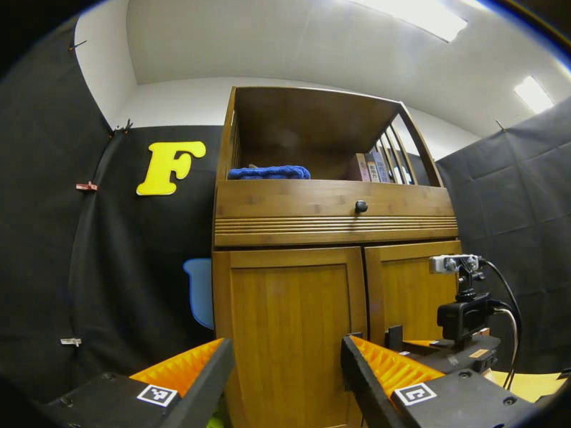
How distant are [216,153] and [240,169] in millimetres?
582

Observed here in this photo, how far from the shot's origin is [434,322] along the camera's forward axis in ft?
1.20

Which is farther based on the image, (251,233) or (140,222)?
(140,222)

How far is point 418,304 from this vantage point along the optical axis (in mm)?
381

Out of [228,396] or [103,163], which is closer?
[228,396]

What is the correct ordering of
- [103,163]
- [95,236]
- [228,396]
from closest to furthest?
[228,396] → [95,236] → [103,163]

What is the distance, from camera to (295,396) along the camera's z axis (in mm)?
304

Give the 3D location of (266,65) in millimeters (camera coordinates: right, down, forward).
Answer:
(-174, -1593, 1737)

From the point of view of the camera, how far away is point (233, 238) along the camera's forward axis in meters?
0.41

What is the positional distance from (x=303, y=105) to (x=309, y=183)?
46.2 cm

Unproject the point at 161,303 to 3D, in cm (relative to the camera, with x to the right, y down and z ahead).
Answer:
(-45.8, 36.2, 69.4)

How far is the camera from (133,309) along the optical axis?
649 millimetres

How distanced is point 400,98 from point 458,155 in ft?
4.42

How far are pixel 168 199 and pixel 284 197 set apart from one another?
62.5 centimetres

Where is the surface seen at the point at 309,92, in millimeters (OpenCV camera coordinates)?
(84, -477, 687)

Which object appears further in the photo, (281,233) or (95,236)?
(95,236)

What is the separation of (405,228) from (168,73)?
97.76 inches

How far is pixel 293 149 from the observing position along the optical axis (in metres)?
0.97

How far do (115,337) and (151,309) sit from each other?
221mm

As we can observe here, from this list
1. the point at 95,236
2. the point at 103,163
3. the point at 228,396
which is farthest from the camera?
the point at 103,163

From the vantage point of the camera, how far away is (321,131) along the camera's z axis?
2.859 feet

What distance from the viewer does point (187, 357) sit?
0.10 meters

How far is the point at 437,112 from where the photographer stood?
81.99 inches
